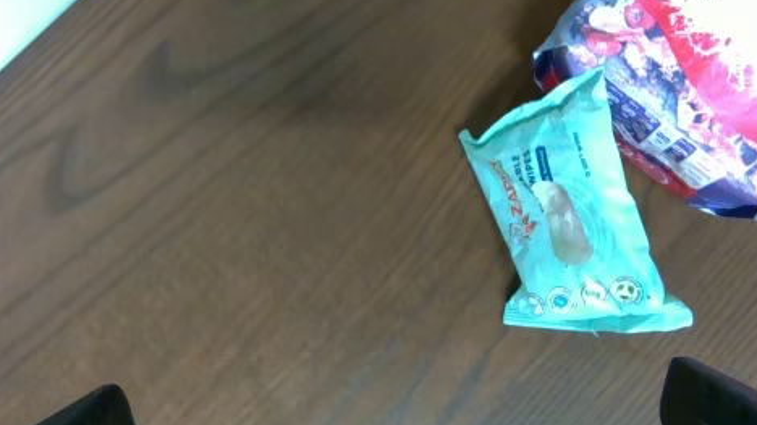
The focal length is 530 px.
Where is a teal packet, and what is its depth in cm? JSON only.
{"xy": [545, 155], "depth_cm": 25.1}
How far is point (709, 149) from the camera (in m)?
0.23
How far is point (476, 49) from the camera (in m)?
0.30
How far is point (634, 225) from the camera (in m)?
0.24
